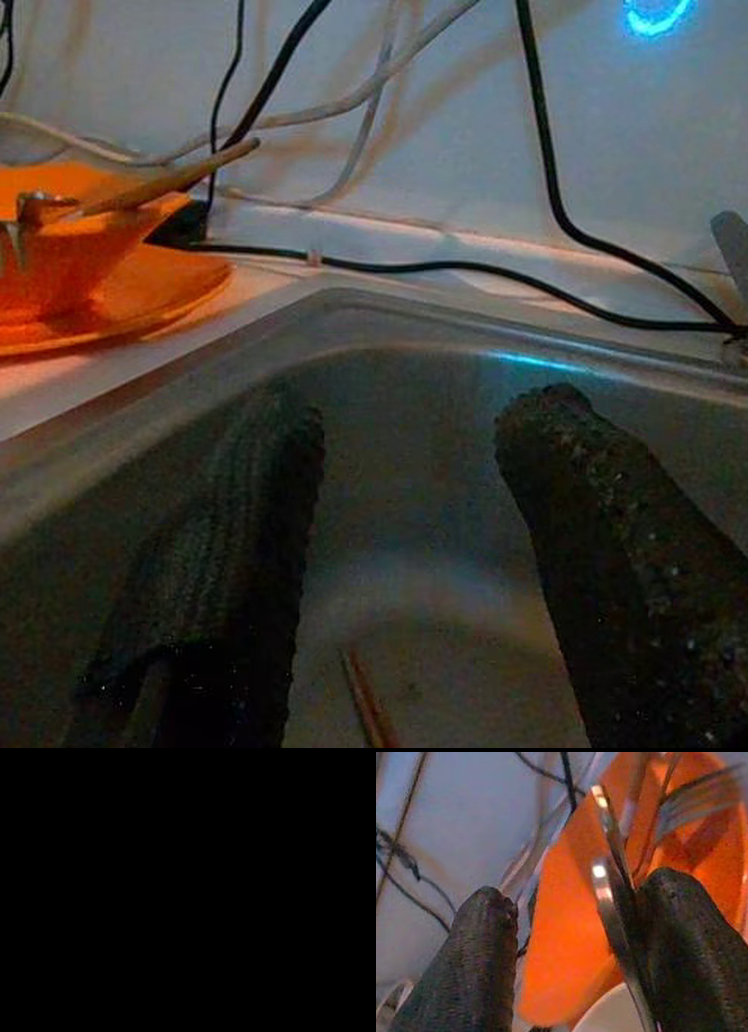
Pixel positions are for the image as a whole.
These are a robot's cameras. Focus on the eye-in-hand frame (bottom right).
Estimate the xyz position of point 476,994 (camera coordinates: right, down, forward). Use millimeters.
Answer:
(-13, 15, 67)

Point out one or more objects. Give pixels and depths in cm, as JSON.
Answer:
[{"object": "thin metal utensil", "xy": [612, 886], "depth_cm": 8.3}]

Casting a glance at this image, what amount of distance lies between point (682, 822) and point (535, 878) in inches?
12.41

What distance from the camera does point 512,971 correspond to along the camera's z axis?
8.0 cm

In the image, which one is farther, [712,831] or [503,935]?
[712,831]

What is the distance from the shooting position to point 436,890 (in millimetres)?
522

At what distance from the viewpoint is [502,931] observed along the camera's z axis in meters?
0.084

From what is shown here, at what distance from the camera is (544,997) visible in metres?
0.306

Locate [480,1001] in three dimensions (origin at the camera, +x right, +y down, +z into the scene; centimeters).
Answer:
(-1.2, 1.6, 6.6)

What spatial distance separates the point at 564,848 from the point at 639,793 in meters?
0.120

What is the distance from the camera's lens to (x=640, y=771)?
258 millimetres

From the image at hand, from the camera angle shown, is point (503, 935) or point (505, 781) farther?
point (505, 781)

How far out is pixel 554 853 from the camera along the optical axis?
1.256 ft

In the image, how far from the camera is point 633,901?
0.092m

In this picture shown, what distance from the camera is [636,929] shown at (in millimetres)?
90

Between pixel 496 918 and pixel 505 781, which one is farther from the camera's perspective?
pixel 505 781

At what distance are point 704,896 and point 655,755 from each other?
18.8 cm
